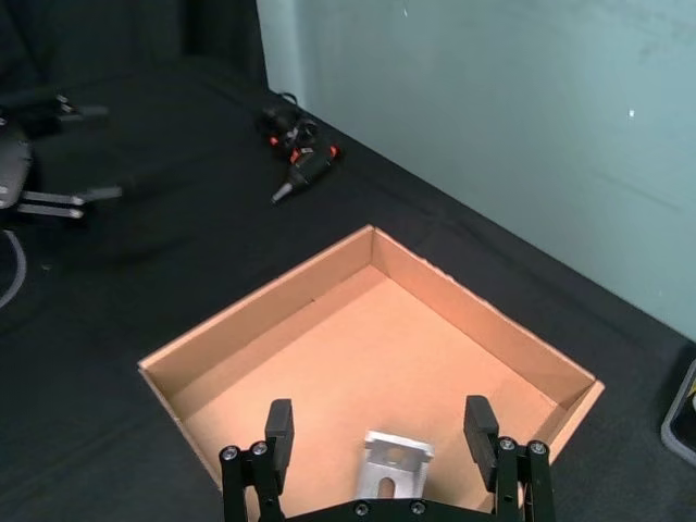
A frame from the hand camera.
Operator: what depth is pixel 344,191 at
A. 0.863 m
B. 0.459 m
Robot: B
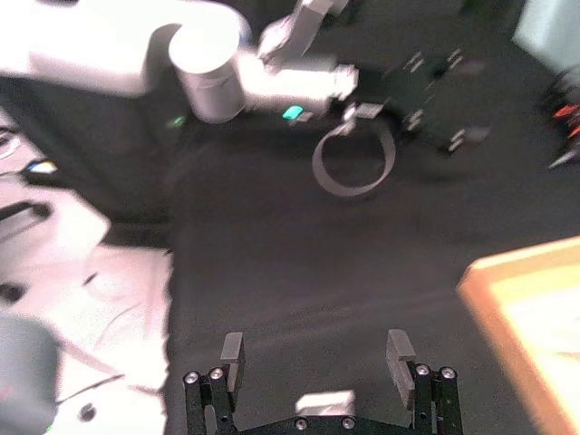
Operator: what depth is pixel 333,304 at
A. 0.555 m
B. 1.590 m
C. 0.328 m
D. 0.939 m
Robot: C
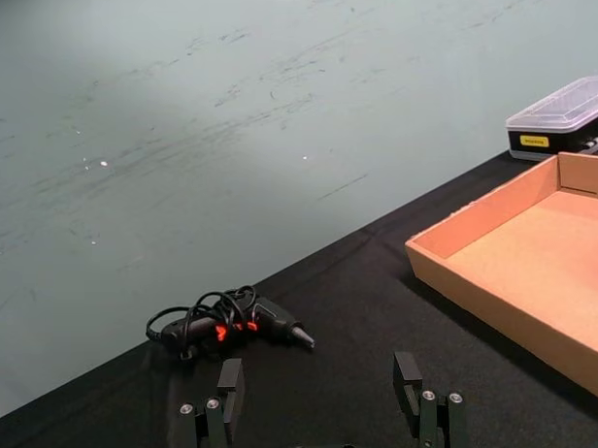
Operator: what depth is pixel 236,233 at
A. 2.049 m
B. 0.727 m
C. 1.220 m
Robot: B
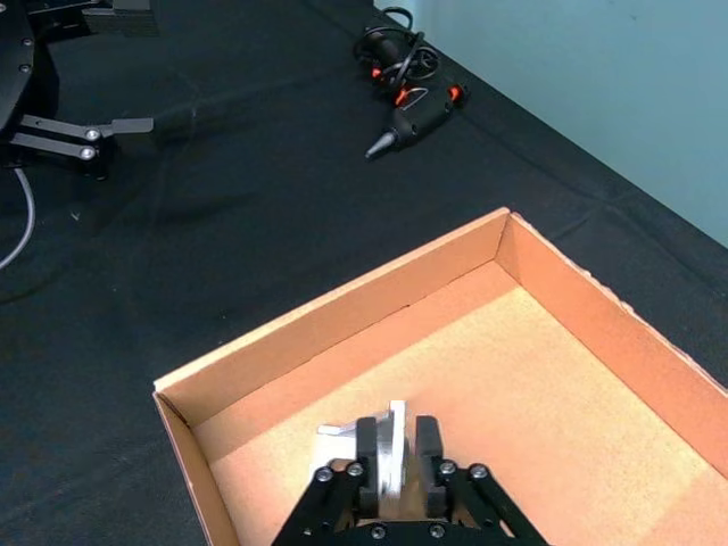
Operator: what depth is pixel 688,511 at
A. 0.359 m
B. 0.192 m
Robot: B
